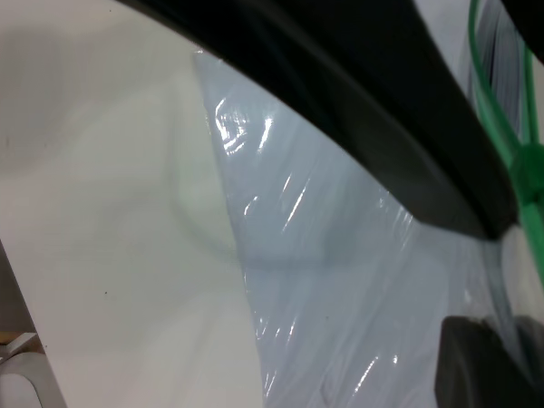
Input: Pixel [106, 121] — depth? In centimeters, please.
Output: 38.6 centimeters
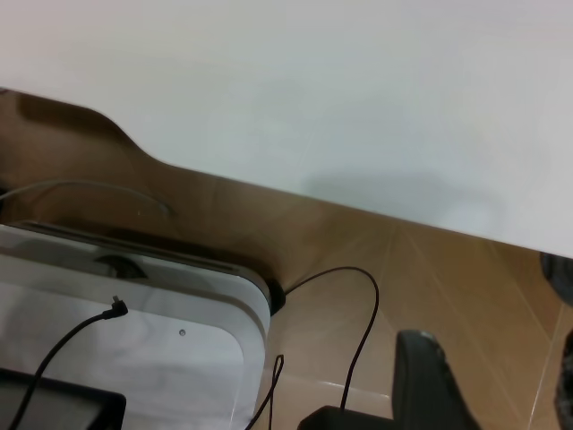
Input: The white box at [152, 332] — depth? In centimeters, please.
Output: 65.6 centimeters
